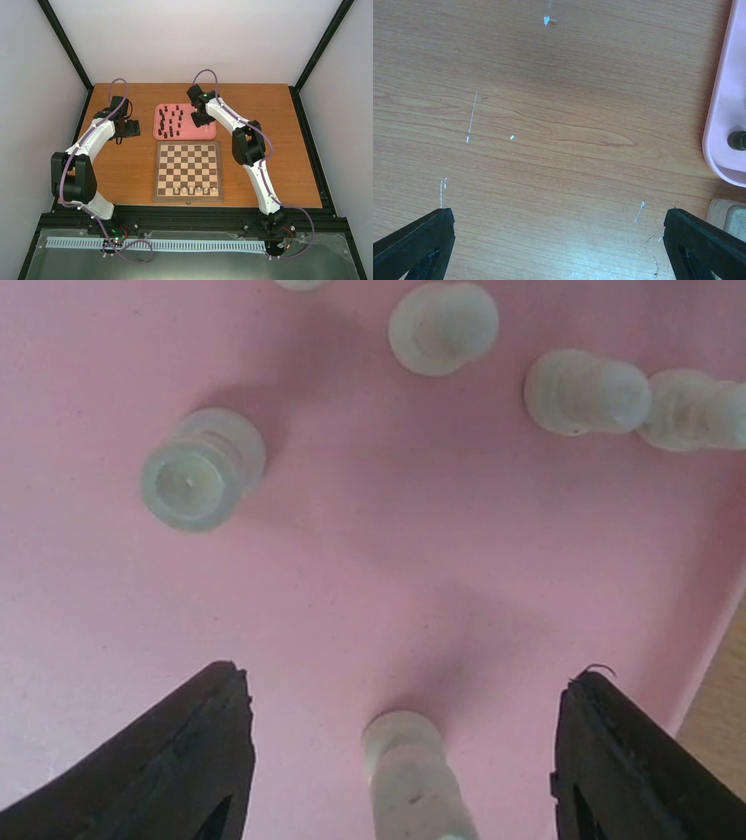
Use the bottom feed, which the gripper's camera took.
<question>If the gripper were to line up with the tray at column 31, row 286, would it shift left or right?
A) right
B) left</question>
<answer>B</answer>
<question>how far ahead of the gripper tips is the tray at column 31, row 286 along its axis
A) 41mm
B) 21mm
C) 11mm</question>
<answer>A</answer>
